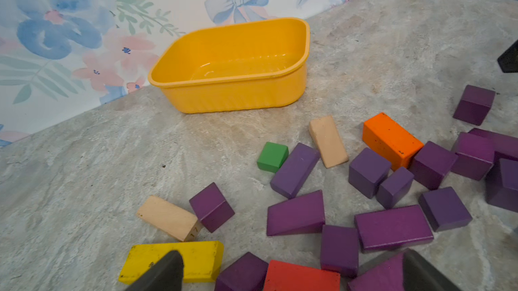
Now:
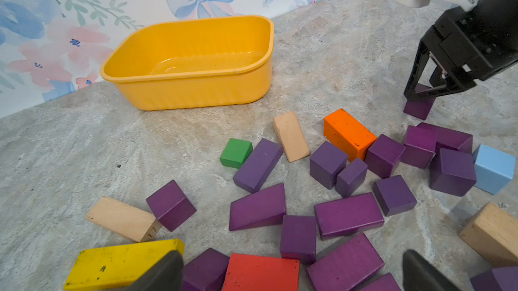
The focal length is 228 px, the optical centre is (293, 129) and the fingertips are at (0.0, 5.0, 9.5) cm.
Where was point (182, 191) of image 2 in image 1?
[222, 193]
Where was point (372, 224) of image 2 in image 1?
[419, 240]
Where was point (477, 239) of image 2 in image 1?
out of view
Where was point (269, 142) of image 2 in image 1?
[305, 147]
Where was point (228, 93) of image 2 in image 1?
[264, 96]
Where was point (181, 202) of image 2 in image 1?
[221, 205]
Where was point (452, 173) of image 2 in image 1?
[517, 188]
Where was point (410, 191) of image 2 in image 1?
[463, 205]
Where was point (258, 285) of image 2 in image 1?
out of view
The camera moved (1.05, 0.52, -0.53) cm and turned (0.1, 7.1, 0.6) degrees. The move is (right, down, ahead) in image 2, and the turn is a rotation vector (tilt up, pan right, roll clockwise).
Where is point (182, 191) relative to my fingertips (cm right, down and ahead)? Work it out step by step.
Same point in image 1: (222, 193)
Lens distortion: small
Corrected for the turn = (222, 193) rotated by (-0.1, -7.1, -0.6) degrees = (190, 197)
Disparity in x = 190 - 182 = 8 px, too small to triangulate
Depth ≈ 25.8 cm
Right of the camera ≈ -12.5 cm
Down from the camera ≈ 6.6 cm
From the fingertips = (right, down, depth) - fingertips = (-12.5, 6.6, 25.8) - (0.0, 5.0, 9.5) = (-12.5, 1.6, 16.3) cm
Would the fingertips close on that exact spot? no
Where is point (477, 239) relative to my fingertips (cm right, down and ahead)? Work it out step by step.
Same point in image 1: out of view, so can't triangulate
Depth ≈ 19.1 cm
Right of the camera ≈ 15.5 cm
Down from the camera ≈ 8.7 cm
From the fingertips = (right, down, depth) - fingertips = (15.5, 8.7, 19.1) - (0.0, 5.0, 9.5) = (15.5, 3.7, 9.6) cm
Would the fingertips close on that exact spot? no
